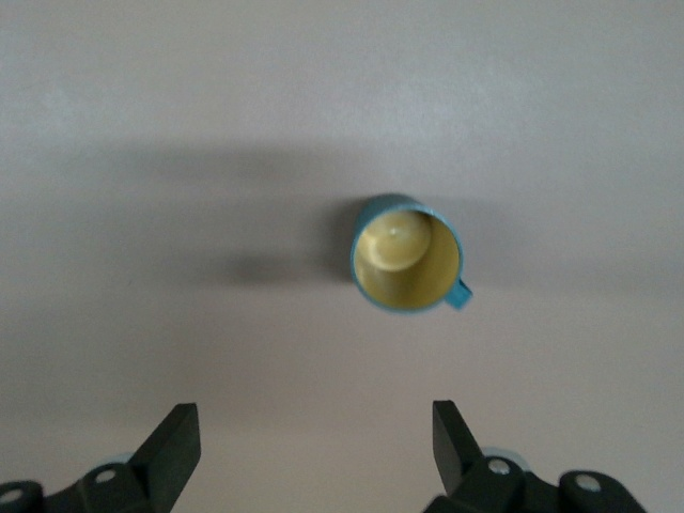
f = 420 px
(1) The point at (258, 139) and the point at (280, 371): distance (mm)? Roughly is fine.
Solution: Approximately 234 mm
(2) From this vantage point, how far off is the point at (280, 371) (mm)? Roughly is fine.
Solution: Approximately 433 mm
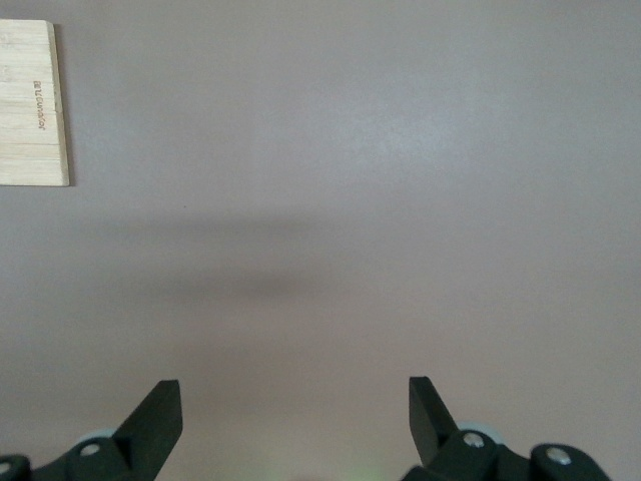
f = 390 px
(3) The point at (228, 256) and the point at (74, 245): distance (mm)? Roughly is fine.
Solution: Approximately 257 mm
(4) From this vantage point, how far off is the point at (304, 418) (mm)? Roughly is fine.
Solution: Approximately 680 mm
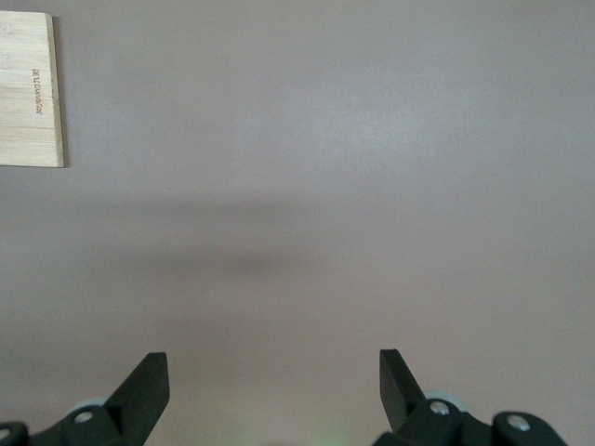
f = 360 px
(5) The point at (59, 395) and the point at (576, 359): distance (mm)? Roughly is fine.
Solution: Approximately 981 mm
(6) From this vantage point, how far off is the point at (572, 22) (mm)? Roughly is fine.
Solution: Approximately 550 mm
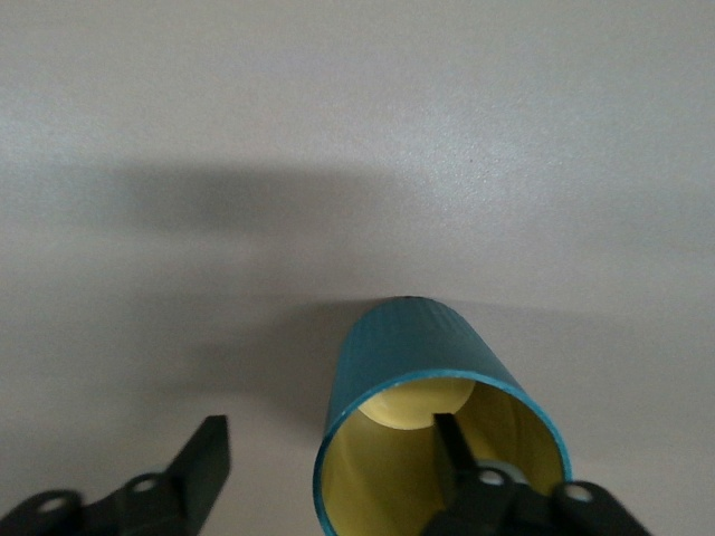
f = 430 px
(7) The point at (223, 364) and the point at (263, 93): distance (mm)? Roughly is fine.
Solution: Approximately 136 mm
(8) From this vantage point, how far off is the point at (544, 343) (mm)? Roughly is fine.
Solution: Approximately 222 mm
